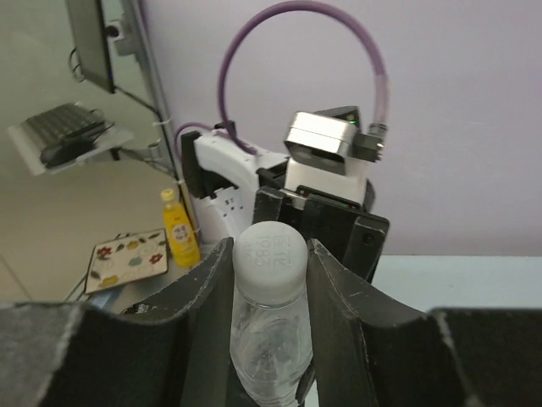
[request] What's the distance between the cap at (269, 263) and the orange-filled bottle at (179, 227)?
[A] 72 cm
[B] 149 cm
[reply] A
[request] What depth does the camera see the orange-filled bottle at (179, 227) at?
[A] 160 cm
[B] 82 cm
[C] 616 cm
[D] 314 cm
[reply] B
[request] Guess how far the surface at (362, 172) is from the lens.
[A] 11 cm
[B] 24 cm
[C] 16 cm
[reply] B
